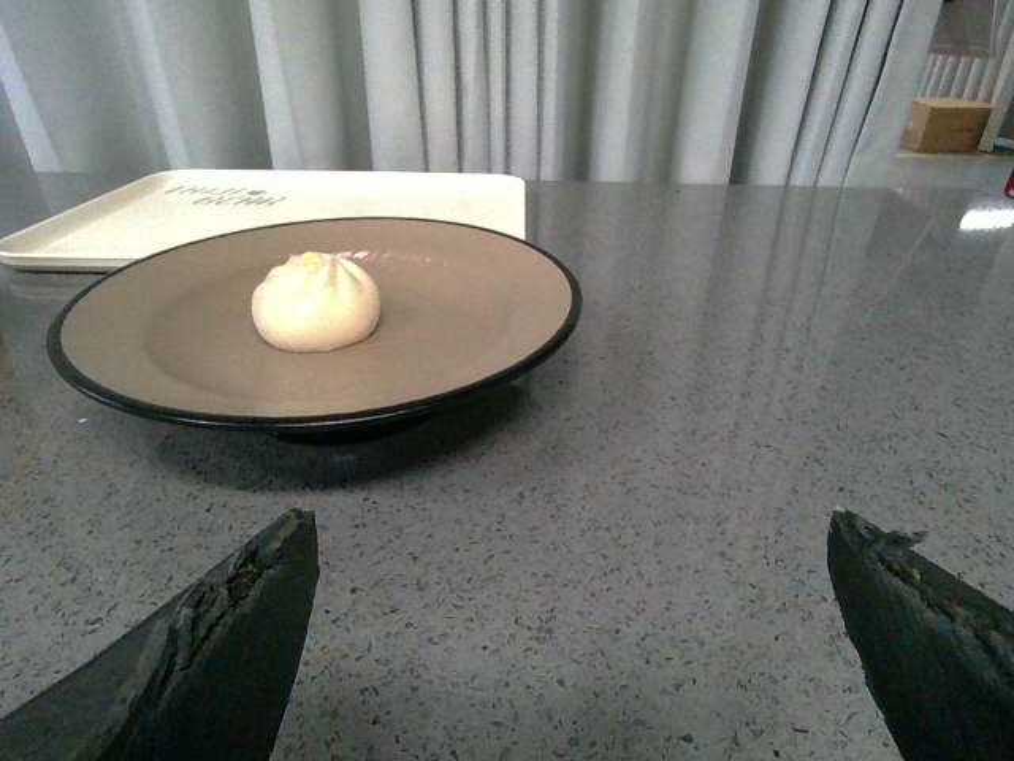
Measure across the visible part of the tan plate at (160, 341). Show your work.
Real span ≈ 20.7 cm
Edge pixels: (50, 346), (579, 305)
Span in pixels = sqrt((579 - 50)^2 + (346 - 305)^2) = 531 px
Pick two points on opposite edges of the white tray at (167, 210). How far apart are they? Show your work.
Real span ≈ 41.6 cm
Edge pixels: (26, 229), (524, 189)
Span in pixels = sqrt((524 - 26)^2 + (229 - 189)^2) = 500 px
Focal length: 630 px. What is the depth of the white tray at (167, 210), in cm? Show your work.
Distance from the camera = focal length * real span / span in pixels = 630 * 41.6 / 500 = 52.4 cm
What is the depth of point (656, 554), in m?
0.21
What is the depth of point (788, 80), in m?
0.64
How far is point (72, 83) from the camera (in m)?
0.68
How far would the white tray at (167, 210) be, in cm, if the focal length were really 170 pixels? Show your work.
Distance from the camera = focal length * real span / span in pixels = 170 * 41.6 / 500 = 14.1 cm
